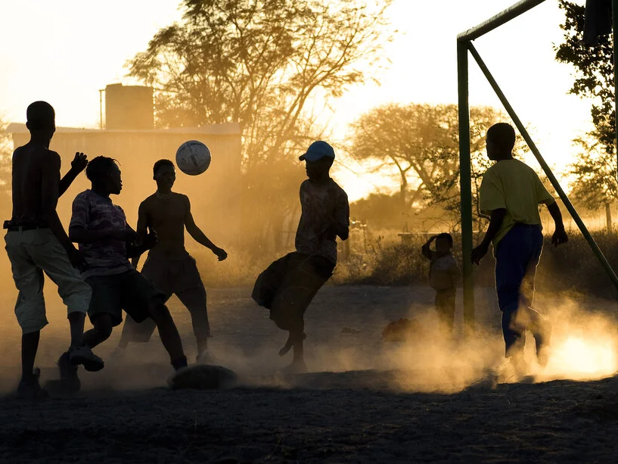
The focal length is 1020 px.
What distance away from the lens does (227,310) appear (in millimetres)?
13478

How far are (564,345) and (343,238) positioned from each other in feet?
7.84

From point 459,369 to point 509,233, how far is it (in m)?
1.13

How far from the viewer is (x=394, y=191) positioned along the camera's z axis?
185 feet

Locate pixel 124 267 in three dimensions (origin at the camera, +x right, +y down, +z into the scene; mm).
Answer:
(-1173, 226, 6452)

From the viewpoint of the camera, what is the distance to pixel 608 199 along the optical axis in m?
29.5

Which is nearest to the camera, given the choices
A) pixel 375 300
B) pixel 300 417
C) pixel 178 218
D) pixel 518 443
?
pixel 518 443

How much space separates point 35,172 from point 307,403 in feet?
7.02

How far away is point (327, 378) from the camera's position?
6.57m

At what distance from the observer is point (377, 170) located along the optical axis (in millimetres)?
54097

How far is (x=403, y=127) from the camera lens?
2020 inches

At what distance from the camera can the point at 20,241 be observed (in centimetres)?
594

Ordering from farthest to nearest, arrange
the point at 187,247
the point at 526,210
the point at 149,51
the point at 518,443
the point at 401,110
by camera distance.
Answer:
the point at 401,110
the point at 149,51
the point at 187,247
the point at 526,210
the point at 518,443

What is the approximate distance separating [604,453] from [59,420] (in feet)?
8.27

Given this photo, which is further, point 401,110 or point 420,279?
point 401,110

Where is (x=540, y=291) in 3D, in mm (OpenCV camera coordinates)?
(3166, 807, 14017)

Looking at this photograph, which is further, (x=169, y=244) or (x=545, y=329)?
(x=169, y=244)

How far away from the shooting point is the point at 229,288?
17551 mm

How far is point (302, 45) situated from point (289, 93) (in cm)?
150

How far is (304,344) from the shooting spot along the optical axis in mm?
10125

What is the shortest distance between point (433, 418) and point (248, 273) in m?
14.8

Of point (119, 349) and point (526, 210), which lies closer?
point (526, 210)

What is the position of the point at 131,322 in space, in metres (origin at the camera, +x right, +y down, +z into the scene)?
(-1.40, 0.71, 8.02)
